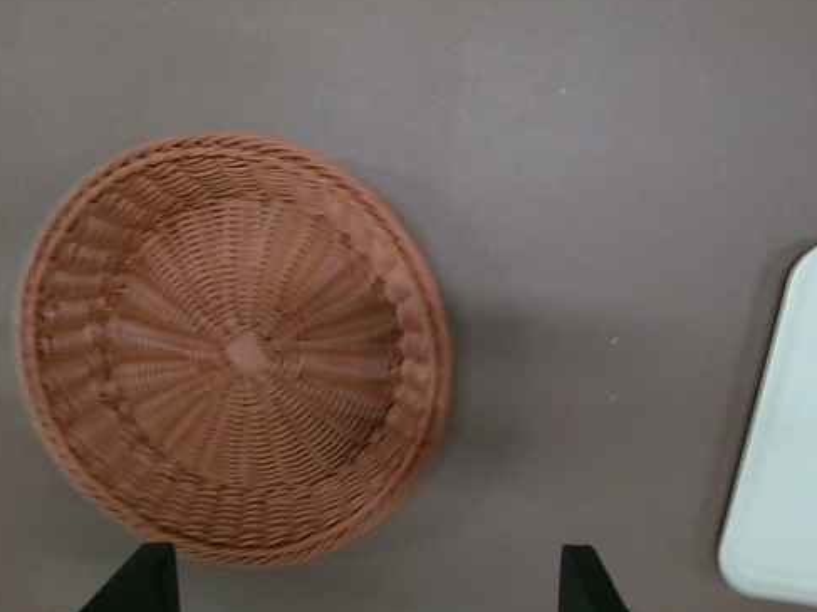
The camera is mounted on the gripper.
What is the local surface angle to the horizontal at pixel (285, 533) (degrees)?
60
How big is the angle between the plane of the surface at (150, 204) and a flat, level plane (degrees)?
57
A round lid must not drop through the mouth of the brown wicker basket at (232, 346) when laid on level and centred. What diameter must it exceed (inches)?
10.7
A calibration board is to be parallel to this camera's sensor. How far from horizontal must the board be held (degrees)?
11
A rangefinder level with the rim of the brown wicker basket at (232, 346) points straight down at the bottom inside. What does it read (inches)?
1.8
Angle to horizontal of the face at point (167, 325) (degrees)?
2
